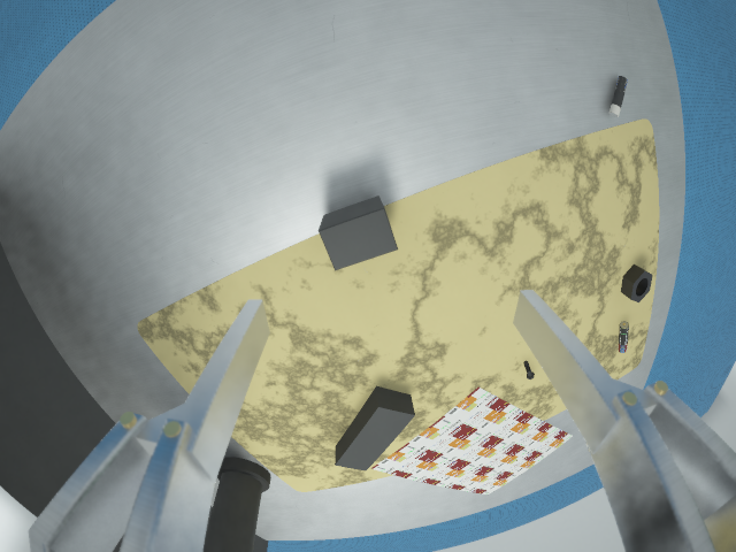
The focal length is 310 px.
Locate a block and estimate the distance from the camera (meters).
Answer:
[357, 232], 0.204 meters

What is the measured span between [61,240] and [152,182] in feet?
0.54

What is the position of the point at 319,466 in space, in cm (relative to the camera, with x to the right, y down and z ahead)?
(-7.2, 27.9, 39.4)

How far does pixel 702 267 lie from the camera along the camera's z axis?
4.270 feet

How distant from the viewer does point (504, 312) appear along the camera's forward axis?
11.46 inches

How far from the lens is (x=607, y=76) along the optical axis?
190 mm

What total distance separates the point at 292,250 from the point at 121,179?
181mm

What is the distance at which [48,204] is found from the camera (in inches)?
8.26

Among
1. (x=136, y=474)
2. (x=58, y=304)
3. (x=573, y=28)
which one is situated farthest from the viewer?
(x=58, y=304)

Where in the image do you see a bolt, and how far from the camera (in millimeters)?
(528,370), 322 millimeters

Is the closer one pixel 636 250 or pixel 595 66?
pixel 595 66

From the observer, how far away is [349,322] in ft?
0.94

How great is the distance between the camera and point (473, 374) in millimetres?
325

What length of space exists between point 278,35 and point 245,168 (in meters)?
0.11

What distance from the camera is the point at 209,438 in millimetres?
63

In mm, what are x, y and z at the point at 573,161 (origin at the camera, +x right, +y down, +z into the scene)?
(187, -104, 228)

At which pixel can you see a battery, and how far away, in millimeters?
(618,96), 191 millimeters

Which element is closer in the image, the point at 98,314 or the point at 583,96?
the point at 583,96

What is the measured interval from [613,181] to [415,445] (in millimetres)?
401

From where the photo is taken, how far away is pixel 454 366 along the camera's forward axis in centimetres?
31.7

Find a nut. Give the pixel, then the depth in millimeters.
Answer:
(631,283), 268 millimeters
